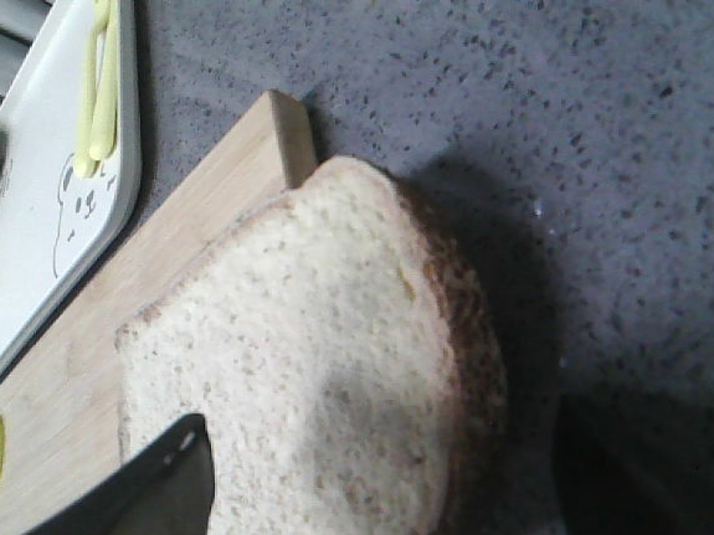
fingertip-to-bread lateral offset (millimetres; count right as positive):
-15
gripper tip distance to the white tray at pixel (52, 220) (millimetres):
374
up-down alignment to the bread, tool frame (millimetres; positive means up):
10
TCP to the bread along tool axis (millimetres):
30
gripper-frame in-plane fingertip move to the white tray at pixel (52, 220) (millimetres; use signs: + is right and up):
-221, -34
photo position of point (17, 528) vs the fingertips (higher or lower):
lower
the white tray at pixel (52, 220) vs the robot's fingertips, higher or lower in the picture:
higher
